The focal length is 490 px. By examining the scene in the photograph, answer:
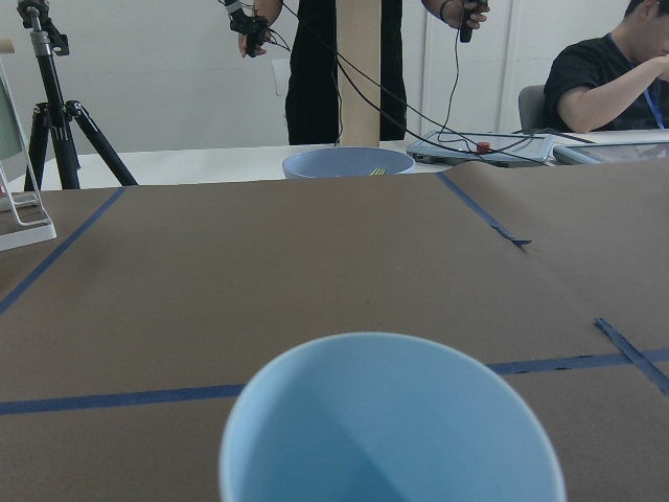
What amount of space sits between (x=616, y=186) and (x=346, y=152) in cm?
40.0

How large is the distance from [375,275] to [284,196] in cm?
22.2

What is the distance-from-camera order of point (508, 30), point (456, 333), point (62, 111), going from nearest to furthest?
point (456, 333) → point (62, 111) → point (508, 30)

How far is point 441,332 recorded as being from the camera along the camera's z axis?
307mm

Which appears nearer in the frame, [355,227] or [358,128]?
[355,227]

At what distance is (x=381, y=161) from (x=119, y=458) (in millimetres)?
643

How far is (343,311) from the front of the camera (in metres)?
0.333

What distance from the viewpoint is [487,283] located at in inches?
14.27

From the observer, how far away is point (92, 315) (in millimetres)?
334

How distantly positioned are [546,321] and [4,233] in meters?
0.473

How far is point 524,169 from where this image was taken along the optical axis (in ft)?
2.085

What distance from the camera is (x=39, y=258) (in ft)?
1.375

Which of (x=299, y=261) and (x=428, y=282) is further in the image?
(x=299, y=261)

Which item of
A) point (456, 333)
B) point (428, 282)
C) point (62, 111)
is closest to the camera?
point (456, 333)

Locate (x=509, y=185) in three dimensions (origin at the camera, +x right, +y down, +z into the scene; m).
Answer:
(0.207, -0.081, 0.577)

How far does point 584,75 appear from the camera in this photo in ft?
4.516

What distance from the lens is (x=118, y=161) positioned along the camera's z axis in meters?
0.809

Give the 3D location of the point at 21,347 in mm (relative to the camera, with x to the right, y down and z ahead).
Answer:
(-195, 58, 301)

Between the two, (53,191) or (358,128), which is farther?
(358,128)

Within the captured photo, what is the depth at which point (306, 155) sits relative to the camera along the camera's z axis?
778 millimetres

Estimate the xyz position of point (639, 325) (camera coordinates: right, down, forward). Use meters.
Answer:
(0.193, 0.046, 0.308)

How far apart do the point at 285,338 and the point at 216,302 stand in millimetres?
70

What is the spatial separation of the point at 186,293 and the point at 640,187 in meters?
0.517
